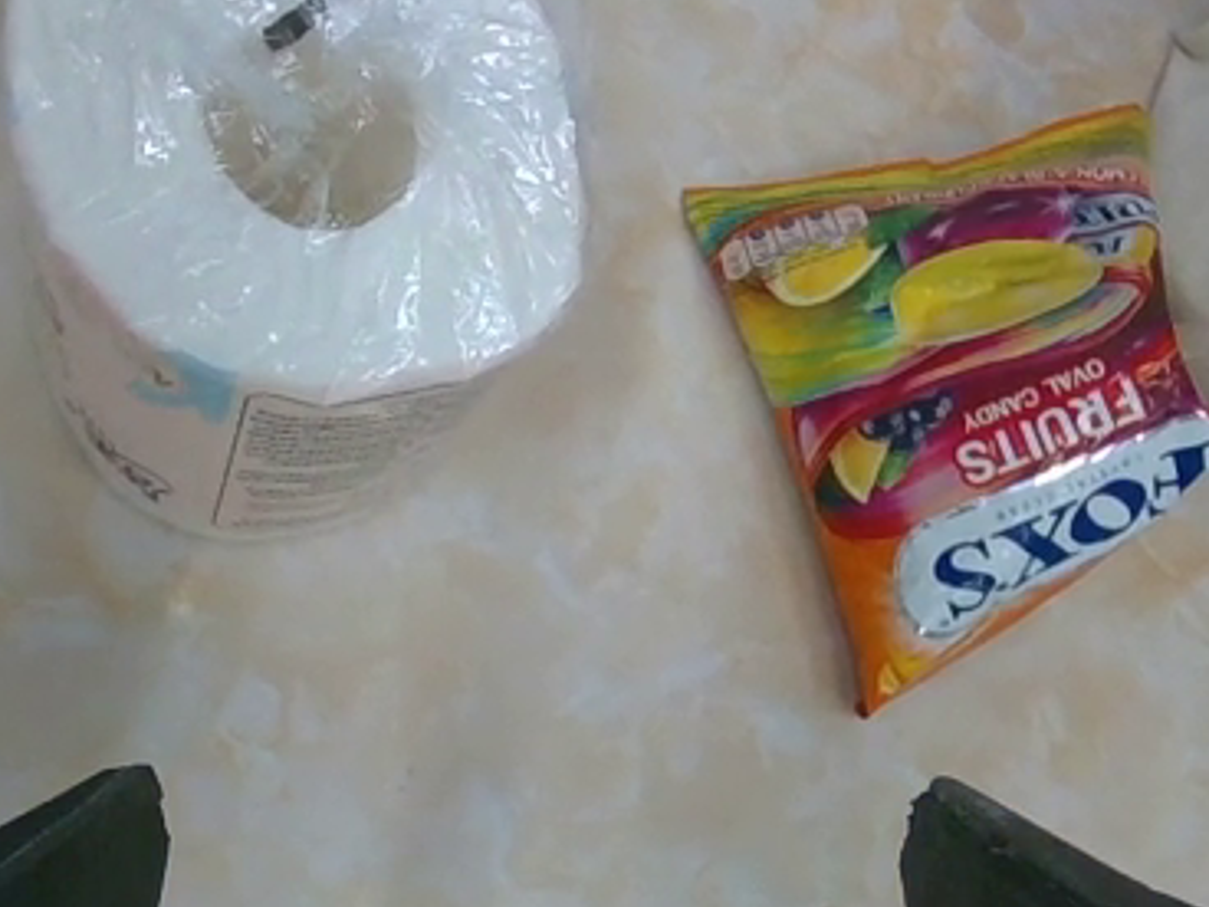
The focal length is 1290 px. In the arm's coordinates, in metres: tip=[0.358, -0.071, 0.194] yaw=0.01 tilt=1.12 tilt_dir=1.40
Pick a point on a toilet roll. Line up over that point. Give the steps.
Toilet roll: pixel (290, 119)
Going straight down, the gripper lands at: (287, 874)
Gap right in the image: about -0.023 m
Gap up in the image: about 0.125 m
Image right, in the arm's axes = (cos(yaw), sin(yaw)) = (cos(0.01), sin(0.01)) = (1.000, 0.010)
Image up, in the arm's axes = (-sin(yaw), cos(yaw)) = (-0.010, 1.000)
Move = gap right * image right + gap up * image up = -0.023 * (1.000, 0.010) + 0.125 * (-0.010, 1.000) = (-0.024, 0.125) m
Goal = tip + move = (0.358, -0.071) + (-0.024, 0.125) = (0.334, 0.054) m
Distance to move = sqrt((-0.024)^2 + 0.125^2) = 0.127 m
Lined up already (within 0.02 m)? 0.127 >= 0.02, so no
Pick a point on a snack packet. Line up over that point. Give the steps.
Snack packet: pixel (954, 323)
Going straight down, the gripper lands at: (287, 874)
Gap right in the image: about 0.161 m
Gap up in the image: about 0.142 m
Image right, in the arm's axes = (cos(yaw), sin(yaw)) = (cos(0.01), sin(0.01)) = (1.000, 0.010)
Image up, in the arm's axes = (-sin(yaw), cos(yaw)) = (-0.010, 1.000)
Move = gap right * image right + gap up * image up = 0.161 * (1.000, 0.010) + 0.142 * (-0.010, 1.000) = (0.160, 0.144) m
Goal = tip + move = (0.358, -0.071) + (0.160, 0.144) = (0.518, 0.073) m
Distance to move = sqrt(0.160^2 + 0.144^2) = 0.215 m
Lined up already (within 0.02 m)? 0.215 >= 0.02, so no
